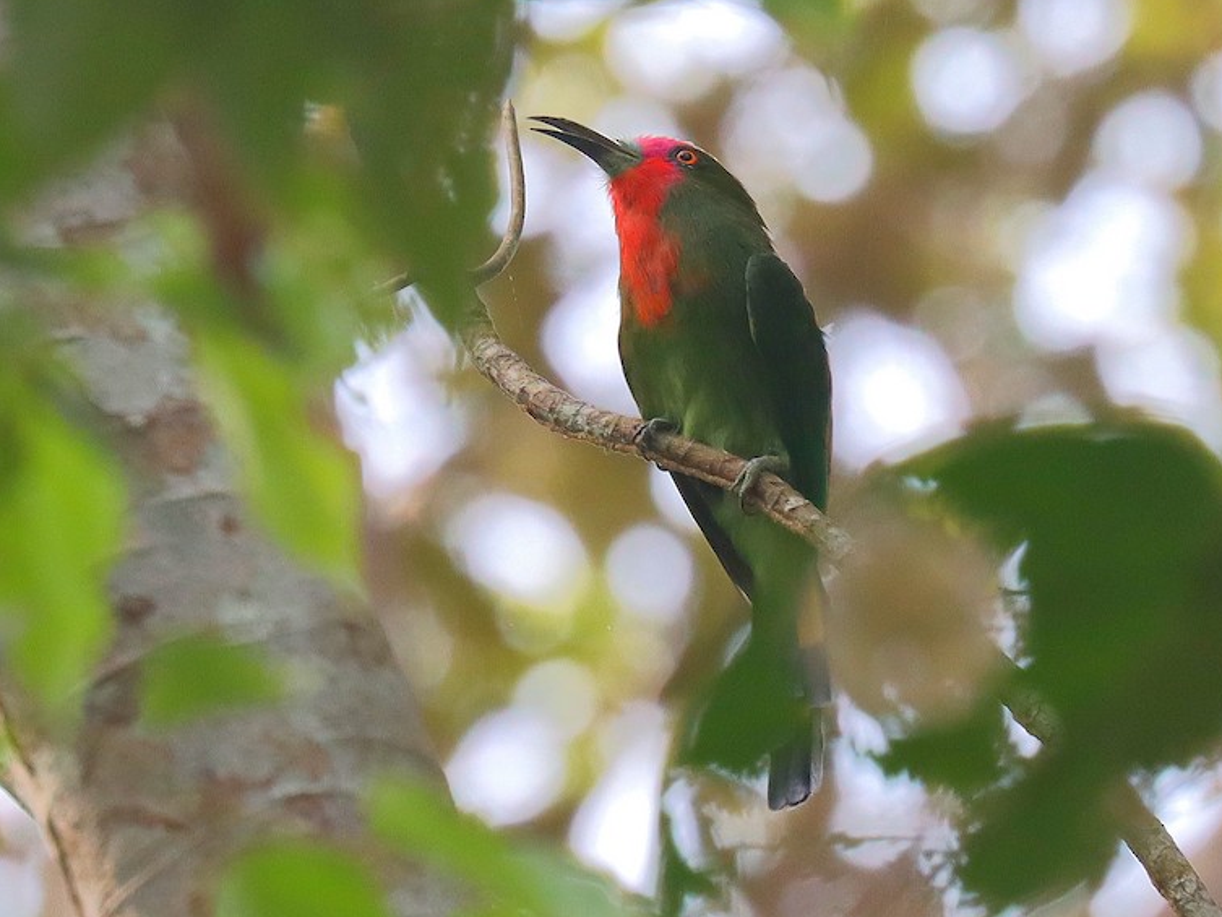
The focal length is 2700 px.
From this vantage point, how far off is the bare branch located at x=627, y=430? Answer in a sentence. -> The estimated depth of the bare branch located at x=627, y=430 from the camera is 39.3 inches.
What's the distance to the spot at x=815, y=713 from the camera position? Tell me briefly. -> The depth of the spot at x=815, y=713 is 10.2 inches.
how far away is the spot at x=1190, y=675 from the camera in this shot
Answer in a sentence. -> The distance from the camera to the spot at x=1190, y=675 comes out to 9.1 inches.
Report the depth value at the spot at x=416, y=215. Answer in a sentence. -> The spot at x=416, y=215 appears at a camera distance of 9.7 inches.
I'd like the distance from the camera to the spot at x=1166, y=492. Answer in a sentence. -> From the viewpoint of this photo, the spot at x=1166, y=492 is 9.4 inches away.
